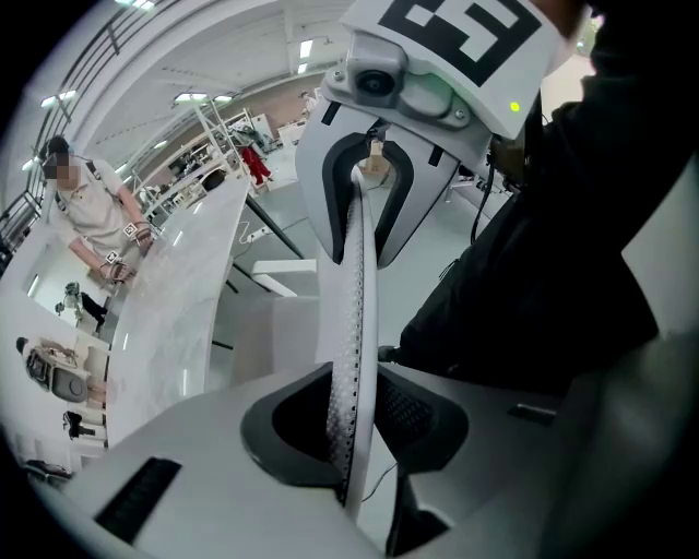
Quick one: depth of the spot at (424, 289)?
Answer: 103.4 centimeters
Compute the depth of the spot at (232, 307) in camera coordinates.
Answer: 116.3 centimeters
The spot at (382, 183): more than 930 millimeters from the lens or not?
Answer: yes
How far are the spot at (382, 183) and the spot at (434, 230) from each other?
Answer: 85.9 centimeters
